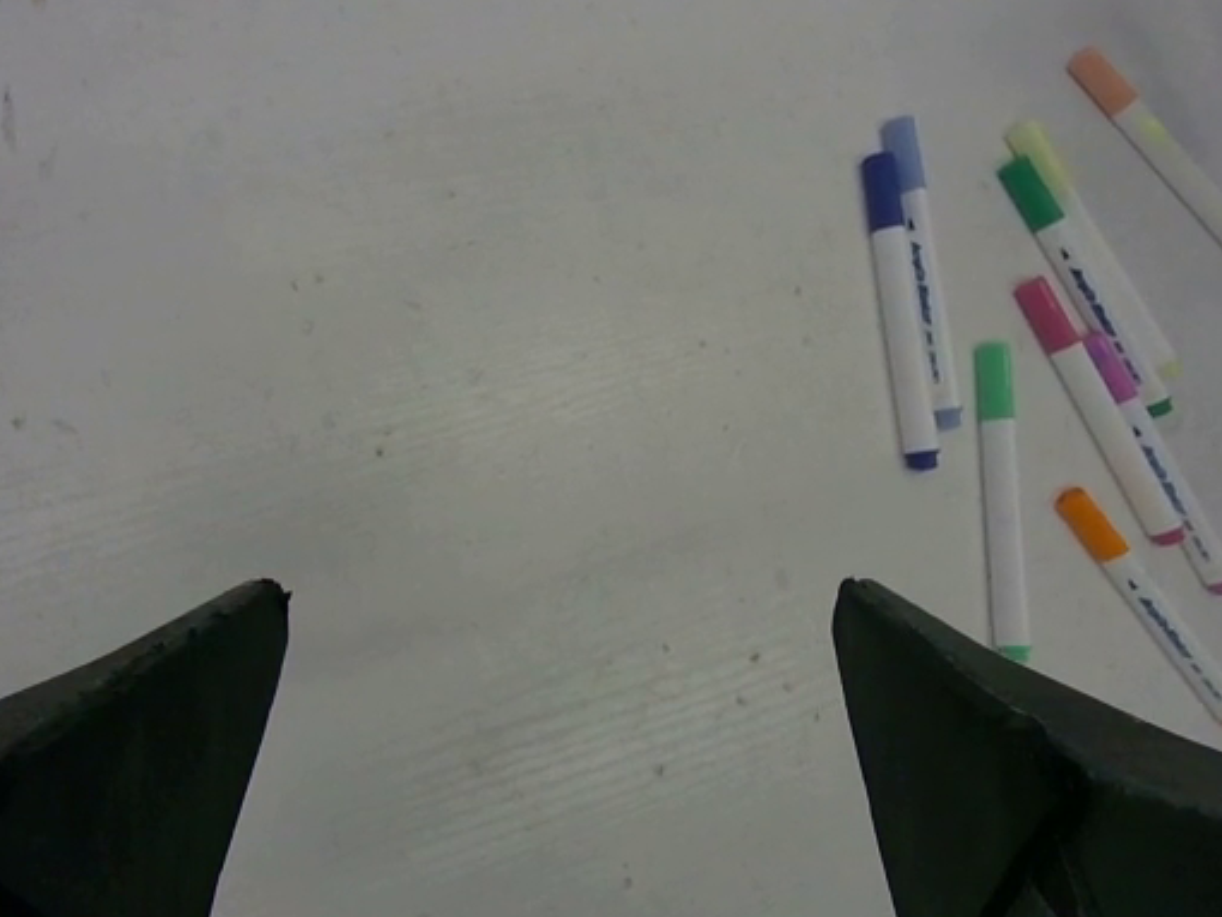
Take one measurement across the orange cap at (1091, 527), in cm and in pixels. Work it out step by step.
Physical size ~ 3.4 cm
Endpoints: (1064, 491), (1115, 557)
Apparent size = sqrt((1115 - 1064)**2 + (557 - 491)**2) = 83 px
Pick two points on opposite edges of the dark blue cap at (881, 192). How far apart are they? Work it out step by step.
Physical size ~ 2.8 cm
Endpoints: (877, 155), (886, 226)
Apparent size = sqrt((886 - 877)**2 + (226 - 155)**2) = 72 px
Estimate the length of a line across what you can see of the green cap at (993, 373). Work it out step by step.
Physical size ~ 3.0 cm
Endpoints: (992, 341), (996, 418)
Apparent size = sqrt((996 - 992)**2 + (418 - 341)**2) = 77 px
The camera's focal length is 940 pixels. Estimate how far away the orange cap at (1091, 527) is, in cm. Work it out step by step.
Distance = focal length * physical size / apparent size = 940 * 3.4 / 83 = 38.5 cm
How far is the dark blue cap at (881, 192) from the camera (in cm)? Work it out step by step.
Distance = focal length * physical size / apparent size = 940 * 2.8 / 72 = 36.6 cm
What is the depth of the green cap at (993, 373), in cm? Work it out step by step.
Distance = focal length * physical size / apparent size = 940 * 3.0 / 77 = 36.6 cm
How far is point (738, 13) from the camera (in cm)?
35.7
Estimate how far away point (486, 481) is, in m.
0.305
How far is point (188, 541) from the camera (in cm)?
27.6
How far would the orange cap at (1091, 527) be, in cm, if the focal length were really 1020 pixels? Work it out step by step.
Distance = focal length * physical size / apparent size = 1020 * 3.4 / 83 = 41.8 cm
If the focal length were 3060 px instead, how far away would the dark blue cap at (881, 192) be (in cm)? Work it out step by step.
Distance = focal length * physical size / apparent size = 3060 * 2.8 / 72 = 119.0 cm
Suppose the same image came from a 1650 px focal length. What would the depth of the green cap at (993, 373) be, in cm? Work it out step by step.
Distance = focal length * physical size / apparent size = 1650 * 3.0 / 77 = 64.3 cm
